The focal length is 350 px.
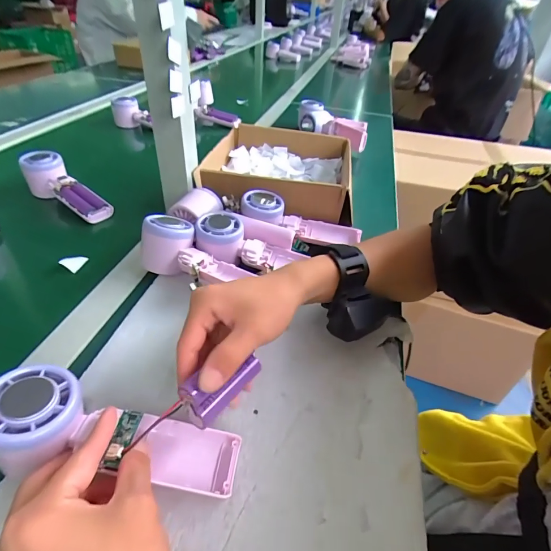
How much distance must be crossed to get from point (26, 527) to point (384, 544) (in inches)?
7.95

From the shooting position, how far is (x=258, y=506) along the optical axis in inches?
9.41

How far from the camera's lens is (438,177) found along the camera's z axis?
3.179 ft

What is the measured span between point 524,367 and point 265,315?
1120 millimetres

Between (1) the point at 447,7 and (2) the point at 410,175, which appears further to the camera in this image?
(1) the point at 447,7

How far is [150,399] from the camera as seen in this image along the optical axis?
29.4 centimetres

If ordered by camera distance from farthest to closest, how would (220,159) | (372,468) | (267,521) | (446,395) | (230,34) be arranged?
(230,34), (446,395), (220,159), (372,468), (267,521)

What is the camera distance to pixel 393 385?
1.027ft

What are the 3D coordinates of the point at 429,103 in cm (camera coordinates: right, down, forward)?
(69.1, -77.2, 158.3)

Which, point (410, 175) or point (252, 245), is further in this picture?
point (410, 175)

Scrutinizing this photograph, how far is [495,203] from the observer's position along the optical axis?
0.32 m

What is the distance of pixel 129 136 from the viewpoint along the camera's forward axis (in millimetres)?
795

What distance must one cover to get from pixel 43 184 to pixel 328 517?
1.808 feet

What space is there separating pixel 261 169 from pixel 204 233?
0.799 ft

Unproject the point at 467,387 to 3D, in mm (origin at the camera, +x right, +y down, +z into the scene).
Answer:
(615, 358, 1127)

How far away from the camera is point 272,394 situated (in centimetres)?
30.1

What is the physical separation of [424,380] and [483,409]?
201 millimetres

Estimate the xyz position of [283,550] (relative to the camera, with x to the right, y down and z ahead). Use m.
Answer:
(0.005, 0.172, 0.221)

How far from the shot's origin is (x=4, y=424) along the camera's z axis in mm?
209

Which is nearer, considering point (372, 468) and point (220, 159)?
point (372, 468)

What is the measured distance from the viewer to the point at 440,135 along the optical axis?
1.05m

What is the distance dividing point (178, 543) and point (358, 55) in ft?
6.32

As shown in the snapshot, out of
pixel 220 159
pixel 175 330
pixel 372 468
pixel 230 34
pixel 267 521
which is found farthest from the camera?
pixel 230 34
